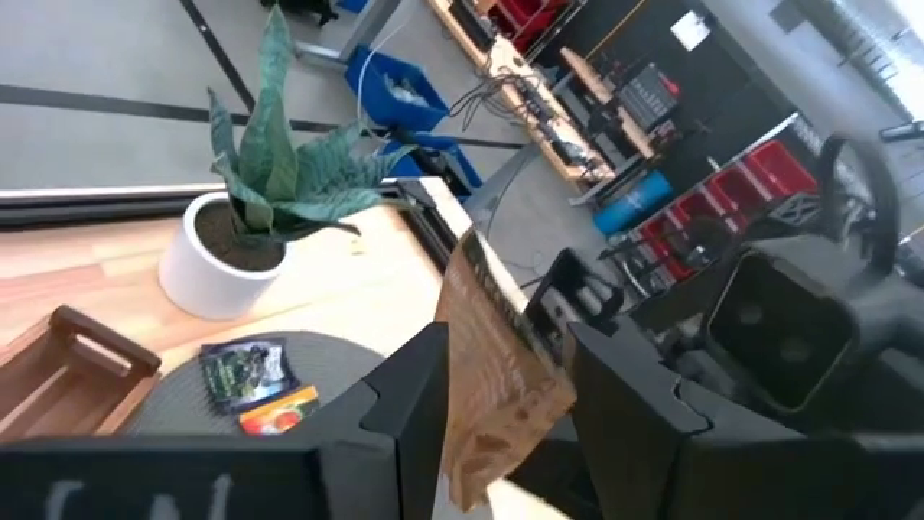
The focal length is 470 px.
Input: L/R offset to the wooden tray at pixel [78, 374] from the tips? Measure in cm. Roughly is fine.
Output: 28 left
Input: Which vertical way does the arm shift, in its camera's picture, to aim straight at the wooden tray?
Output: down
